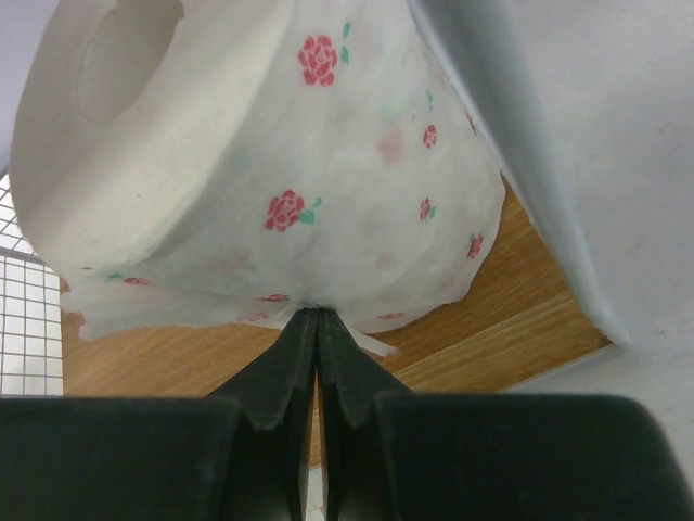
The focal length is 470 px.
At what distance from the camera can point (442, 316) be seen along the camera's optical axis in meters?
0.170

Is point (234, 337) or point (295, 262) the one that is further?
point (234, 337)

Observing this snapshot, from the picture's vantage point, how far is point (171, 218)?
0.293 ft

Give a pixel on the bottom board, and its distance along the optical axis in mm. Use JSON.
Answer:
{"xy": [522, 315], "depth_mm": 155}

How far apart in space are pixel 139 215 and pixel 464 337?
4.50 inches

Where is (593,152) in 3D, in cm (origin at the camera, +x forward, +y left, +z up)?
(16.9, -8.7, 3.8)

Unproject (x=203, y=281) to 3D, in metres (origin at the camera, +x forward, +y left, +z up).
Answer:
(0.107, 0.033, -0.005)

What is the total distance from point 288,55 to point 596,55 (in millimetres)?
143

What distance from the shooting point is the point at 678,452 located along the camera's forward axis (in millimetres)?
138

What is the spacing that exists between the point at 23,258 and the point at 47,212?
257 millimetres

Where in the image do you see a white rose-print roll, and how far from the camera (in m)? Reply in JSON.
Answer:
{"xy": [271, 163], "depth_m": 0.093}

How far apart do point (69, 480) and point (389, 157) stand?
0.317 ft

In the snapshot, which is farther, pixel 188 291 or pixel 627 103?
pixel 627 103

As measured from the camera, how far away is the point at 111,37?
10.5 cm

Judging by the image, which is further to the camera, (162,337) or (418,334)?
(162,337)

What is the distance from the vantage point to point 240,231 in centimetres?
10.0

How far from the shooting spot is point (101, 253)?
0.323 ft

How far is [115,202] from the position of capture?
9.7cm

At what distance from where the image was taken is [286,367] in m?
0.093
